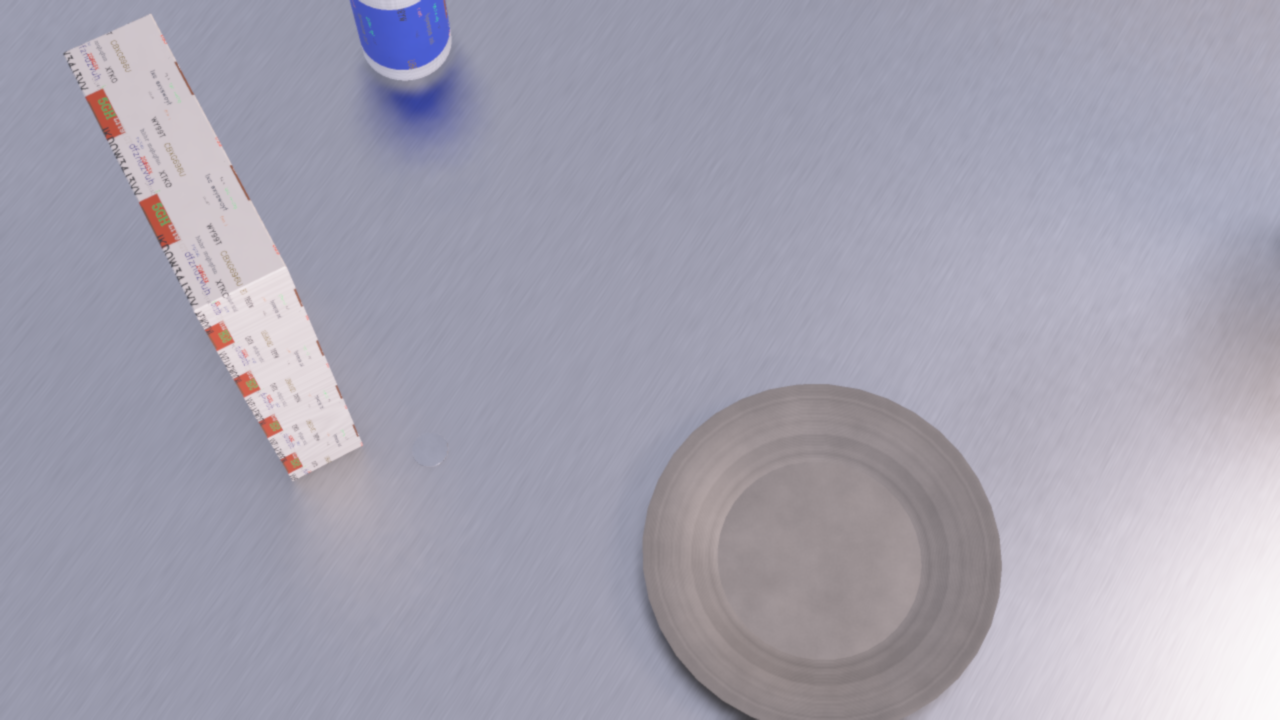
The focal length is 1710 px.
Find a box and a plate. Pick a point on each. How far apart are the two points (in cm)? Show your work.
Box: at (215, 242), depth ≈ 92.4 cm
Plate: at (822, 556), depth ≈ 116.8 cm
Gap across the image ≈ 40.5 cm
Depth gap = 116.8 - 92.4 = 24.4 cm
Distance = √(gap across the image² + depth gap²) = √(40.5² + 24.4²) = 47.3 cm
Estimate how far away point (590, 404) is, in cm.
121.1
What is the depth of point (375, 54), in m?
1.281
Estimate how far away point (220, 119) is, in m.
1.291
